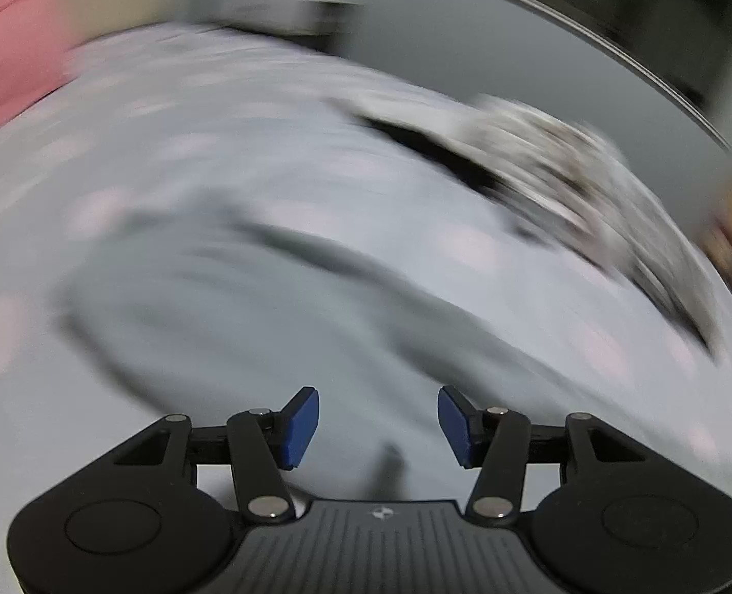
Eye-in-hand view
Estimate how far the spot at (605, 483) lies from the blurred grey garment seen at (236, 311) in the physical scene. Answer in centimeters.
22.3 cm.
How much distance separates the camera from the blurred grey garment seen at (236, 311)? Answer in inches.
9.3 in.
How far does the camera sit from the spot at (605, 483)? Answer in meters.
0.058 m.
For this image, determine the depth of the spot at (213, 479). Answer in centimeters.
16.1 cm.
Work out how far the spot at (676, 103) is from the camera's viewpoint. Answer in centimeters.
110.9 cm.
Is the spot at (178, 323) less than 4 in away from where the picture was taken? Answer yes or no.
No.
